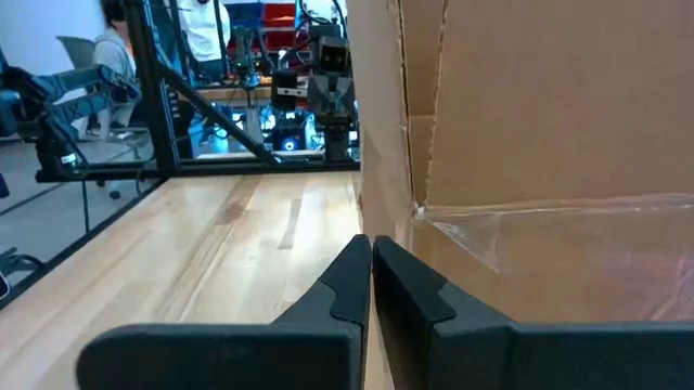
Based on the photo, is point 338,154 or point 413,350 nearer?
point 413,350

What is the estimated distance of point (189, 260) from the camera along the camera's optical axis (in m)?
0.46

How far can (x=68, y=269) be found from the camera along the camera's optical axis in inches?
17.38

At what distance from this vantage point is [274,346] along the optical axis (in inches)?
1.38

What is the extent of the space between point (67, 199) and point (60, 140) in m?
0.11

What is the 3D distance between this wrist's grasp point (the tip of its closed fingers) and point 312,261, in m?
0.35

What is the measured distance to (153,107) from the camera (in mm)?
652

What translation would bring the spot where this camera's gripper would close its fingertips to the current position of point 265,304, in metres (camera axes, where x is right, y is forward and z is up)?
(-0.098, 0.269, -0.099)

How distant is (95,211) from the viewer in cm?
57.9

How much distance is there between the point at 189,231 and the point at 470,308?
535 millimetres

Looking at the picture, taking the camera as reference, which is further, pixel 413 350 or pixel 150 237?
pixel 150 237

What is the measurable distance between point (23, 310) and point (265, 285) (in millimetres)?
255

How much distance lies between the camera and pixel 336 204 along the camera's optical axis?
2.009ft

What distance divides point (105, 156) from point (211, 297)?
0.49 metres

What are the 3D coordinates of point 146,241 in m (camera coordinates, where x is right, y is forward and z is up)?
(-0.289, 0.505, -0.066)

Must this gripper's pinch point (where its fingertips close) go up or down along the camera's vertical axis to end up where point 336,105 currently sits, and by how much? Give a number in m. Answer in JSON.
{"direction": "up", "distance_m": 0.164}

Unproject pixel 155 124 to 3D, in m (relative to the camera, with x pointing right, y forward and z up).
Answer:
(-0.361, 0.659, 0.135)

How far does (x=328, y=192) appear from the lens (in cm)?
65.8

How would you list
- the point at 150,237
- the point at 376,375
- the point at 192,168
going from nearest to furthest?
the point at 376,375 → the point at 150,237 → the point at 192,168

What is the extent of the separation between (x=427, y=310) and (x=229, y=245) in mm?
468

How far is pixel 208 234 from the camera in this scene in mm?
518

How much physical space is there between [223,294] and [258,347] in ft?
1.29

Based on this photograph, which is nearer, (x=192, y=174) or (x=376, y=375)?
(x=376, y=375)

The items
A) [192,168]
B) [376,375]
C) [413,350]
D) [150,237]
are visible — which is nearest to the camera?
[413,350]

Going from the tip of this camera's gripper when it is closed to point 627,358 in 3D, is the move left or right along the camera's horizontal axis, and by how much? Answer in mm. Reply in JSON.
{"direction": "right", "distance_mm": 19}

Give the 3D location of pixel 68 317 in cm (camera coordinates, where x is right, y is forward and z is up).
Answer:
(-28.9, 36.1, -12.7)

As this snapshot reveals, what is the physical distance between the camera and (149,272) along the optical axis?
0.44 meters
